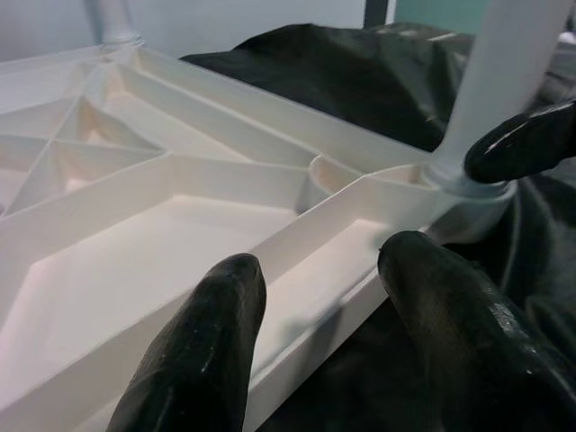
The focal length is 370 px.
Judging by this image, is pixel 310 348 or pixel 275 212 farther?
pixel 275 212

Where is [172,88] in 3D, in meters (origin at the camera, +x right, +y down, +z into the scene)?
(-0.104, -0.110, 0.314)

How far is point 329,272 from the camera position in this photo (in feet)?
0.588

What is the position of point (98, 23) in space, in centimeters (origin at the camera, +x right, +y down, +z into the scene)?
(-26.8, -26.6, 50.1)

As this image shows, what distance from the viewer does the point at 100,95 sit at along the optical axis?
34.3cm

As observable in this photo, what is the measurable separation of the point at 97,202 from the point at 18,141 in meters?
0.101

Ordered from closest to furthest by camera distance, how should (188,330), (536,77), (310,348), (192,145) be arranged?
(188,330)
(310,348)
(536,77)
(192,145)

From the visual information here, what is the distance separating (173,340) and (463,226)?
197 mm

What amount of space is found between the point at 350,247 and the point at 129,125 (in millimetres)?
198

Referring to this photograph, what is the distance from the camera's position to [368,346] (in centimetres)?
16.2

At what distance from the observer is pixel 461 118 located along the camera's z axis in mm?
203

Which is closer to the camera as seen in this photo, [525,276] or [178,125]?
[525,276]

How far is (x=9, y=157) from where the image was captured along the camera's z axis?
24.5 centimetres

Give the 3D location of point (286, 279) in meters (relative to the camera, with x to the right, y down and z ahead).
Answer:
(-0.003, 0.030, 0.176)

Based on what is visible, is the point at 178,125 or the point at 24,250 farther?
the point at 178,125

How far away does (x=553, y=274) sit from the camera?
0.664 ft

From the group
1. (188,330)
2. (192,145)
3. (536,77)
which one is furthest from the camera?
(192,145)

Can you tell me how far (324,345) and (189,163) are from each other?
14.4 cm

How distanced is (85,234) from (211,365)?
0.177 meters

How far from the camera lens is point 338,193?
196 mm

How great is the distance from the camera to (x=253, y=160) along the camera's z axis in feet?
0.864

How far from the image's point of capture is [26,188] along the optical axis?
8.68 inches

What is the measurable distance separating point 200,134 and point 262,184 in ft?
0.314
